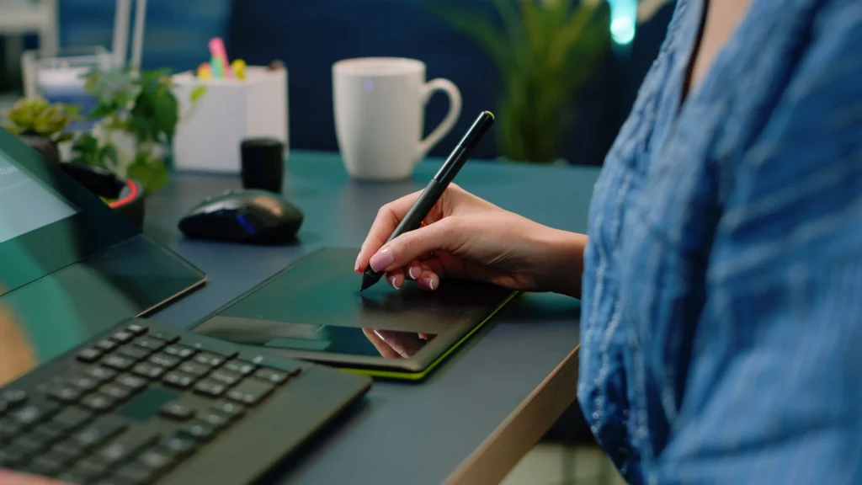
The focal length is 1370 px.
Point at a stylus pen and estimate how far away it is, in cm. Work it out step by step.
Location: (437, 185)
Edge pixels: (359, 289), (491, 113)
Size in pixels = sqrt((491 - 359)**2 + (289 - 113)**2) = 220 px
Real size ~ 15.2 cm
Depth = focal length * real size / size in pixels = 1370 * 15.2 / 220 = 94.7 cm
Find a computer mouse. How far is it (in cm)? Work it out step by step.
Location: (243, 218)
Edge pixels: (179, 221), (303, 217)
Size in pixels = sqrt((303 - 179)**2 + (221 - 217)**2) = 124 px
Real size ~ 9.3 cm
Depth = focal length * real size / size in pixels = 1370 * 9.3 / 124 = 102.8 cm
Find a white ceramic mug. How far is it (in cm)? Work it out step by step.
Location: (385, 115)
Edge pixels: (379, 179), (392, 59)
Size in pixels = sqrt((392 - 379)**2 + (179 - 59)**2) = 121 px
Real size ~ 11.1 cm
Depth = focal length * real size / size in pixels = 1370 * 11.1 / 121 = 125.7 cm
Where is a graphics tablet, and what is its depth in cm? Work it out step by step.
Location: (357, 317)
Edge pixels: (204, 320), (507, 302)
Size in pixels = sqrt((507 - 204)**2 + (320 - 302)**2) = 304 px
Real size ~ 19.0 cm
Depth = focal length * real size / size in pixels = 1370 * 19.0 / 304 = 85.6 cm
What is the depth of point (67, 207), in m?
0.911
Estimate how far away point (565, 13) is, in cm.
170.8
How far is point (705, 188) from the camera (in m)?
0.670
